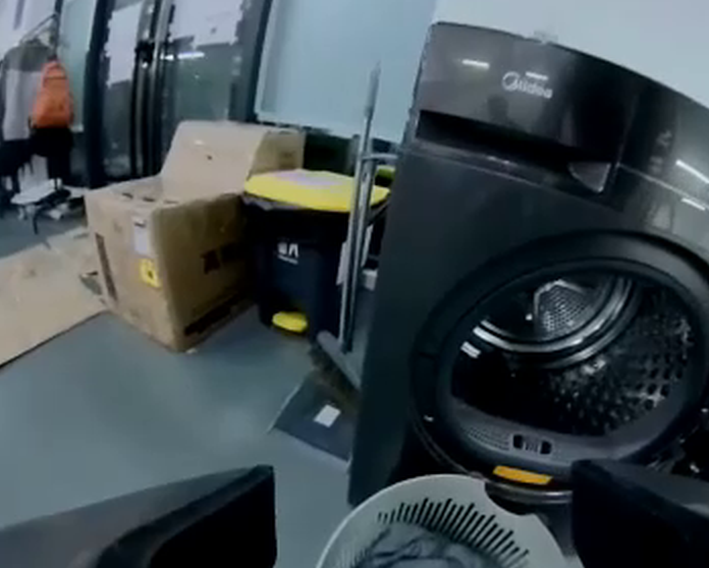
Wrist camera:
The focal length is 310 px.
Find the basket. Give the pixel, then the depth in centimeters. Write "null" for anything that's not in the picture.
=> <553, 556>, 27.6 centimetres
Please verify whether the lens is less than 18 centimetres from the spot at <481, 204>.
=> no
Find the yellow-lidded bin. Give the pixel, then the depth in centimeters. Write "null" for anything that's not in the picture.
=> <300, 239>, 97.0 centimetres
